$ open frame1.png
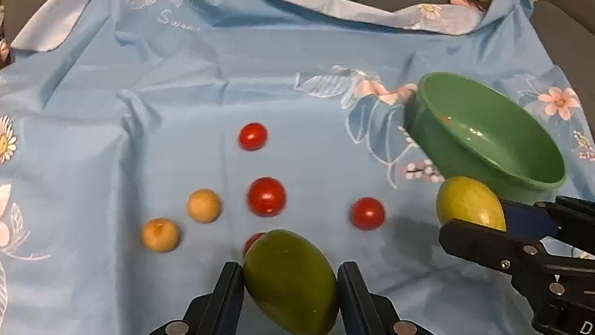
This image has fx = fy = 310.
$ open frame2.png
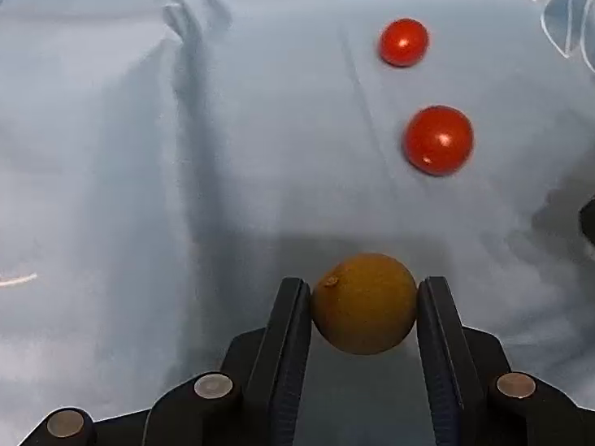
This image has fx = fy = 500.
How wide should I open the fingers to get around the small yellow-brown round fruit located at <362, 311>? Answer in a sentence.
The width across the small yellow-brown round fruit located at <362, 311> works out to 2.4 cm.

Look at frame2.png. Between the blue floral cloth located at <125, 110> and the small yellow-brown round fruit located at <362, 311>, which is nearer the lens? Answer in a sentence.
Of the two, the small yellow-brown round fruit located at <362, 311> and the blue floral cloth located at <125, 110>, the one nearest the camera is the small yellow-brown round fruit.

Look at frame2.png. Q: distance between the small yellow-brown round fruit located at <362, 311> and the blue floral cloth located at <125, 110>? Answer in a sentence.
The straight-line distance between the small yellow-brown round fruit located at <362, 311> and the blue floral cloth located at <125, 110> is 15.1 cm.

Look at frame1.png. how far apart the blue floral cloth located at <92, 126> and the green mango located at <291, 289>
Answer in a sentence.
The vector from the blue floral cloth located at <92, 126> to the green mango located at <291, 289> has a length of 25.2 cm.

